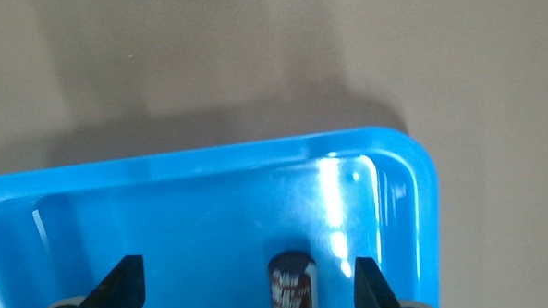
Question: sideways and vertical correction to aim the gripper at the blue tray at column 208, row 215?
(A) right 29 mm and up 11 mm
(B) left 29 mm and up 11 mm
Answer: (B)

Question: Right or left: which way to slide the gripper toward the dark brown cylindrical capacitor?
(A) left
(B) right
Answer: (B)

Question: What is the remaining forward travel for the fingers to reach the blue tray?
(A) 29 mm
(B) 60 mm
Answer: (B)

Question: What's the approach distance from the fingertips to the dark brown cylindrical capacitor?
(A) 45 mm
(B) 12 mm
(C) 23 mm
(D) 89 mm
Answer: (A)

